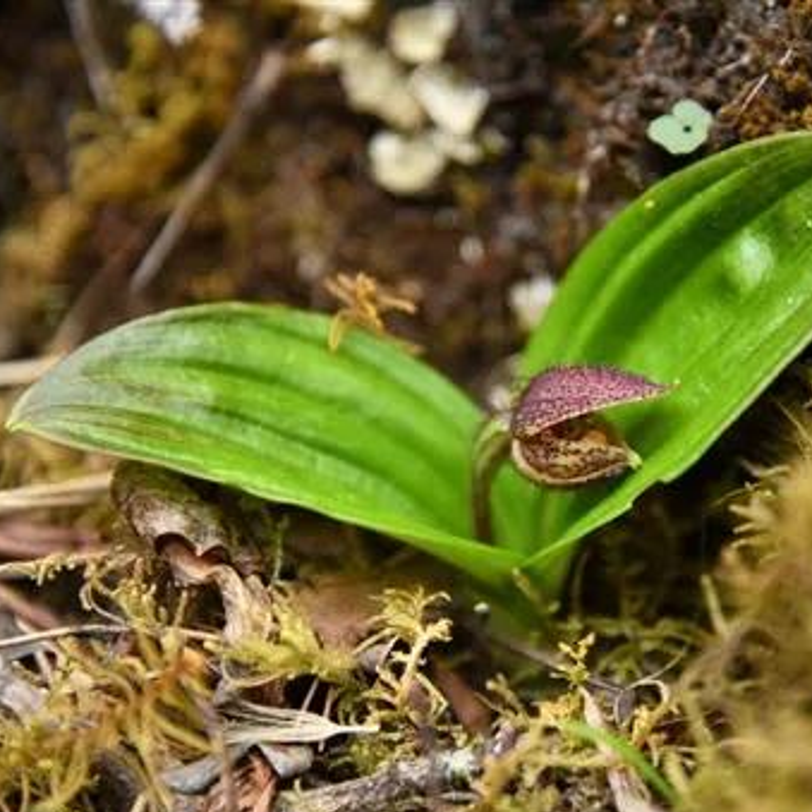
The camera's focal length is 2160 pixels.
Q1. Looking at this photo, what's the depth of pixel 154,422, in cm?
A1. About 28 cm

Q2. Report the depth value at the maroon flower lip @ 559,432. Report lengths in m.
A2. About 0.27 m

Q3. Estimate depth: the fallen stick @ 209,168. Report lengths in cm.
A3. About 35 cm

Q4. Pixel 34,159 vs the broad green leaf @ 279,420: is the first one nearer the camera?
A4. No

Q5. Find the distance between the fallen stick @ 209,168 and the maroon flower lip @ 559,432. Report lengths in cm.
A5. About 11 cm

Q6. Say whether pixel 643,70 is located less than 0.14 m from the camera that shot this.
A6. No

